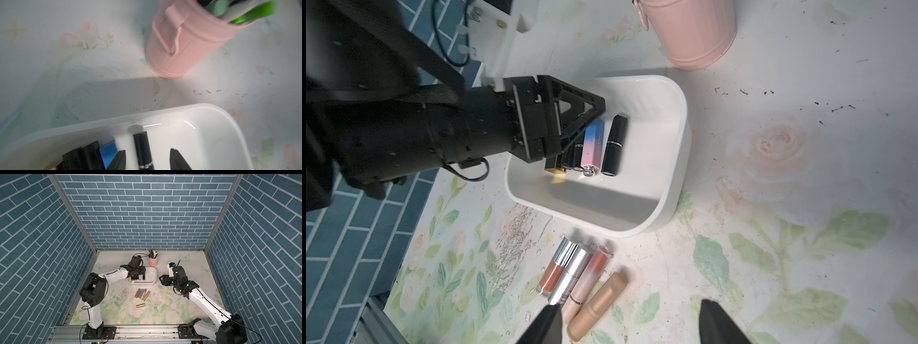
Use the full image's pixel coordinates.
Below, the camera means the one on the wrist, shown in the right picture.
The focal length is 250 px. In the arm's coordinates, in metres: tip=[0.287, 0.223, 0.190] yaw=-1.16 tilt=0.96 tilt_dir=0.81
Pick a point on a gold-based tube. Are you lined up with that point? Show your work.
Gold-based tube: pixel (555, 169)
Spot straight below the gripper: (718, 294)
Offset right in the image ≈ -0.212 m
Offset up in the image ≈ 0.154 m
Image right, in the arm's axes = (cos(yaw), sin(yaw)) = (cos(-1.16), sin(-1.16)) = (0.399, -0.917)
Image up, in the arm's axes = (-sin(yaw), cos(yaw)) = (0.917, 0.399)
Move = offset right × image right + offset up × image up = -0.212 × (0.399, -0.917) + 0.154 × (0.917, 0.399) = (0.057, 0.256) m
Target = tip + move = (0.287, 0.223) + (0.057, 0.256) = (0.344, 0.479) m
Distance to move = √(0.057² + 0.256²) = 0.262 m
Lined up (within 0.02 m)? 0.262 ≥ 0.02, so no
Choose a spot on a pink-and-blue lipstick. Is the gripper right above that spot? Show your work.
Pink-and-blue lipstick: pixel (591, 147)
Spot straight below the gripper: (718, 294)
Offset right in the image ≈ -0.140 m
Offset up in the image ≈ 0.169 m
Image right, in the arm's axes = (cos(yaw), sin(yaw)) = (cos(-1.16), sin(-1.16)) = (0.399, -0.917)
Image up, in the arm's axes = (-sin(yaw), cos(yaw)) = (0.917, 0.399)
Move = offset right × image right + offset up × image up = -0.140 × (0.399, -0.917) + 0.169 × (0.917, 0.399) = (0.099, 0.196) m
Target = tip + move = (0.287, 0.223) + (0.099, 0.196) = (0.386, 0.419) m
Distance to move = √(0.099² + 0.196²) = 0.220 m
Lined up (within 0.02 m)? 0.220 ≥ 0.02, so no
